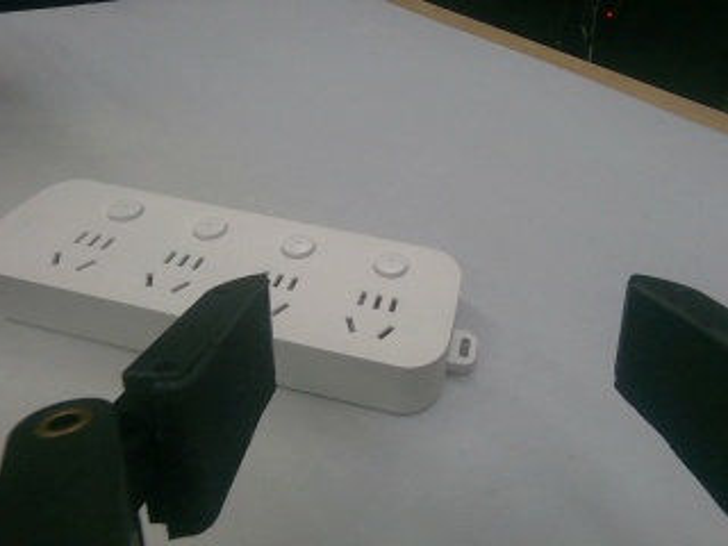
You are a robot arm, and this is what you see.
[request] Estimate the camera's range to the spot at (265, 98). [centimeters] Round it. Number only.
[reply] 40
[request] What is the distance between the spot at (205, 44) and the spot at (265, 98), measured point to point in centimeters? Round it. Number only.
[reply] 13
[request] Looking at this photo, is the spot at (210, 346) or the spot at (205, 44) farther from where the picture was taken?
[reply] spot at (205, 44)
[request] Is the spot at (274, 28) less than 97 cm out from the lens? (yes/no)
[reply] Yes
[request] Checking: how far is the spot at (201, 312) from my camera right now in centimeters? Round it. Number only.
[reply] 8
